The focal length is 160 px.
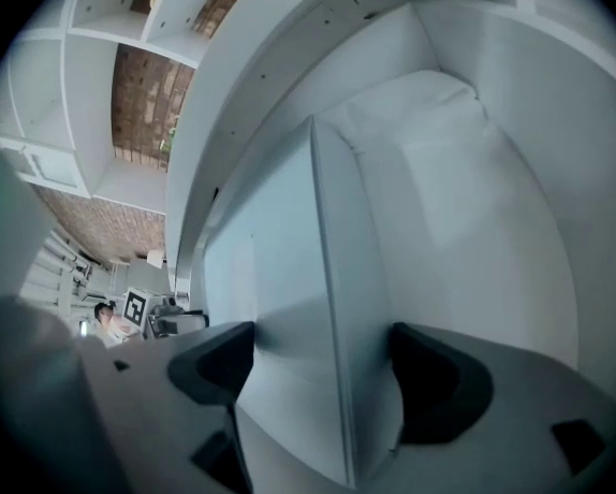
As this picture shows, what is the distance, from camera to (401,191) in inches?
3.14

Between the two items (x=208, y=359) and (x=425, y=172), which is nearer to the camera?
(x=208, y=359)

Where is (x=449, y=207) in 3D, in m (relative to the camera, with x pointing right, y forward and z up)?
(0.069, 0.062, 0.019)

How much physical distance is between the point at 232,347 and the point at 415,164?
0.428 feet

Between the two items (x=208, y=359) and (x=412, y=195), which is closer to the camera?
(x=208, y=359)

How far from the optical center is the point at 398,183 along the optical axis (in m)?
0.081

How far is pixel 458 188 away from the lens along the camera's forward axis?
0.192 ft

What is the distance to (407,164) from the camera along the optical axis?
3.05 inches

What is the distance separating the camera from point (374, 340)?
0.063 metres

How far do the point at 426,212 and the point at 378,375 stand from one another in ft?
0.280

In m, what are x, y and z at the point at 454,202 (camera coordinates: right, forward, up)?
(0.071, 0.060, 0.022)

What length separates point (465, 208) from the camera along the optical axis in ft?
0.185

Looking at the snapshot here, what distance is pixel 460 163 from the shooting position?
0.186ft

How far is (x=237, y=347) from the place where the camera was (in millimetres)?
66

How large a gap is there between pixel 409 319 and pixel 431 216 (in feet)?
0.196

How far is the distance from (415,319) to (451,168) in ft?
0.275

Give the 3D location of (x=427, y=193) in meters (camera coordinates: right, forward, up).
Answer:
(0.062, 0.070, 0.028)

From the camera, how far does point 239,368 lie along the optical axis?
65 mm

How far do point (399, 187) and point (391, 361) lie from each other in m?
0.095

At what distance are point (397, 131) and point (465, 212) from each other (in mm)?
63
